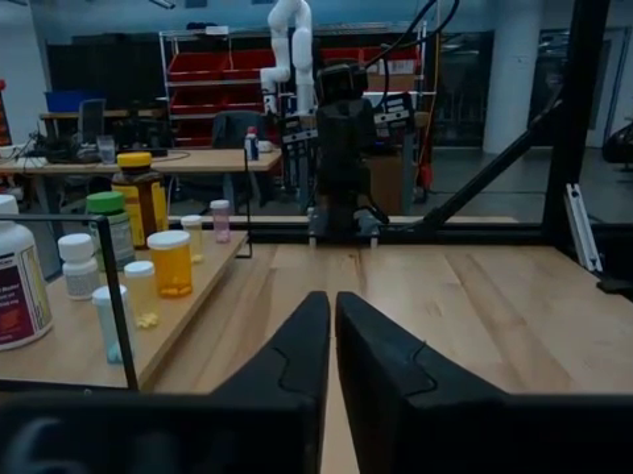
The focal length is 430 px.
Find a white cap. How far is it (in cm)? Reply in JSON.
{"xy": [162, 241], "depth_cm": 45.1}
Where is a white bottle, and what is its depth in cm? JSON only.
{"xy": [75, 244], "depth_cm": 45.2}
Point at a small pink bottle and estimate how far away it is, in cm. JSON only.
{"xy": [219, 206], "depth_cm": 63.3}
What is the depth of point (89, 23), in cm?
451.7
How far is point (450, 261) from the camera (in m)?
0.673
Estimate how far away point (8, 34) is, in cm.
432.7
